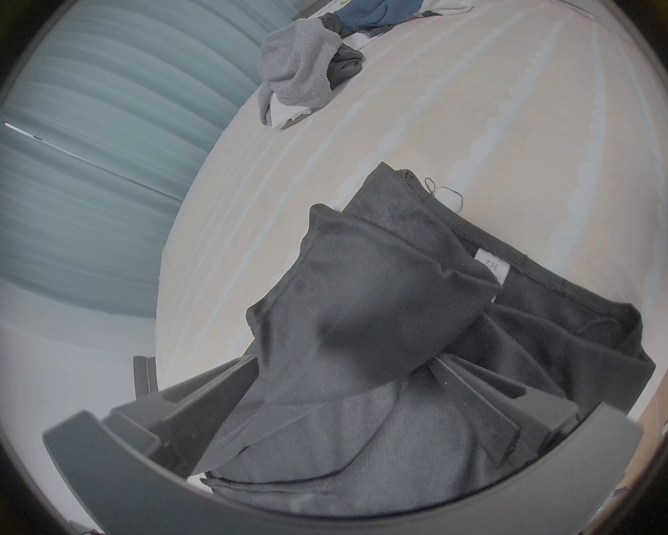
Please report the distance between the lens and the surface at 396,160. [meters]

0.13 m.

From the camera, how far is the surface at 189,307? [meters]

0.35 m.

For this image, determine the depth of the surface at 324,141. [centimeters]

19 cm.

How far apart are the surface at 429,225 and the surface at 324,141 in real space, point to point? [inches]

7 in.

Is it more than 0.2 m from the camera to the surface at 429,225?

No.

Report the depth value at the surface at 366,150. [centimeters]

15 cm.

